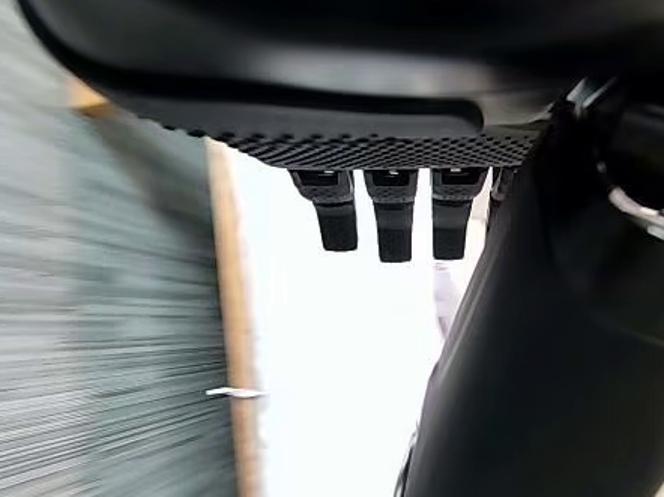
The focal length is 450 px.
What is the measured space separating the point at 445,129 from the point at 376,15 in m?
0.021

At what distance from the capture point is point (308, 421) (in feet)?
2.519

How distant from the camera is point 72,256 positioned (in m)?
0.933

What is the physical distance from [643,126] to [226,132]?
7.0 cm

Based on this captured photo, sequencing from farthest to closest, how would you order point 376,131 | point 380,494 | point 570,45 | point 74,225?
point 74,225 → point 380,494 → point 376,131 → point 570,45

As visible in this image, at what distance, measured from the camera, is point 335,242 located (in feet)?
0.595

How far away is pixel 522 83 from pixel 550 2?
0.011 metres

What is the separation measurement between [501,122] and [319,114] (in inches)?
1.16

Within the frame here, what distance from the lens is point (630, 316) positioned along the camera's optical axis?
6.2 centimetres

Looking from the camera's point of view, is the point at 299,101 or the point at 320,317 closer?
the point at 299,101

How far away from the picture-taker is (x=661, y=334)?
0.201 ft

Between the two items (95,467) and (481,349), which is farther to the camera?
(95,467)

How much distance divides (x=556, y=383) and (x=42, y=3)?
96mm

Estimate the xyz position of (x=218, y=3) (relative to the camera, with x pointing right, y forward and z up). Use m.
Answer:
(-0.015, 0.066, 0.033)

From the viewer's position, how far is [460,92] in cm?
6.5

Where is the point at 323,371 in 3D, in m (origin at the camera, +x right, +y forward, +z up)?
(-0.011, 0.778, -0.207)

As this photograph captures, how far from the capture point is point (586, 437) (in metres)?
0.071

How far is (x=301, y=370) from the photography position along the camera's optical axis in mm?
783

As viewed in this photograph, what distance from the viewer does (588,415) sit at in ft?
0.227

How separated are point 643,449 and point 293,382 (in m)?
0.747

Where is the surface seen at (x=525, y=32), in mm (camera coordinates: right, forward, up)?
(26, 59, 30)

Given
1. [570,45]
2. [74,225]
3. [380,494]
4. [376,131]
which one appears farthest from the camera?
[74,225]
